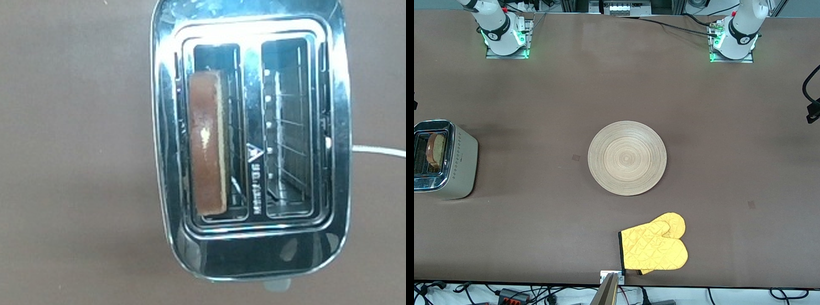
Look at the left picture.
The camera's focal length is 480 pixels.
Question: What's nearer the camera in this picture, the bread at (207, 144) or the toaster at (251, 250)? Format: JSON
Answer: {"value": "bread"}

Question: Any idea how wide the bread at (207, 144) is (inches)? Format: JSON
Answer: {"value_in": 0.9}

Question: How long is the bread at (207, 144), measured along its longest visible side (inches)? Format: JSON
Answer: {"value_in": 4.1}

